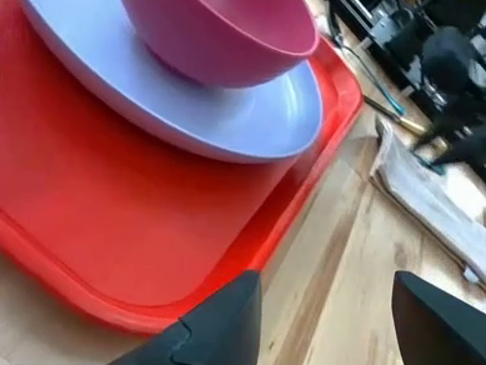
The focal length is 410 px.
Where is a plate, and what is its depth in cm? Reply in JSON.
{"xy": [252, 124], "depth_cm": 32.6}
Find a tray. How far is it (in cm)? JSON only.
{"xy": [136, 223], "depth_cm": 22.0}
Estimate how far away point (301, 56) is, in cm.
26.7
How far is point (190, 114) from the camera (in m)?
0.286
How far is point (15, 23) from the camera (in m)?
0.233
